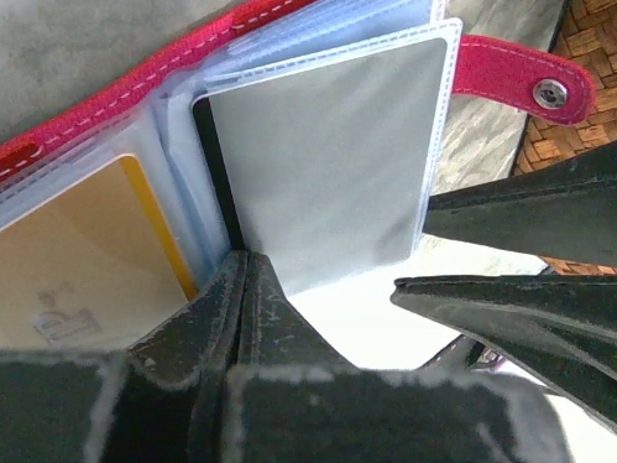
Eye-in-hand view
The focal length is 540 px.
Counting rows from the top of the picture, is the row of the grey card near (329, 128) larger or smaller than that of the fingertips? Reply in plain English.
The row number is smaller for the grey card near (329, 128).

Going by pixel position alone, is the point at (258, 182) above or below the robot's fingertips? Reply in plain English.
The point at (258, 182) appears above the robot's fingertips in the image.

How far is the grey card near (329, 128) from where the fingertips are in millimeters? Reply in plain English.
About 49 mm from the grey card near (329, 128).

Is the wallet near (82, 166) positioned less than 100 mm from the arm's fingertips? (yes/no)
Yes

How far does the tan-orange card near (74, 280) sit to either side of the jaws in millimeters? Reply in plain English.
Looks like 31 mm to the left.

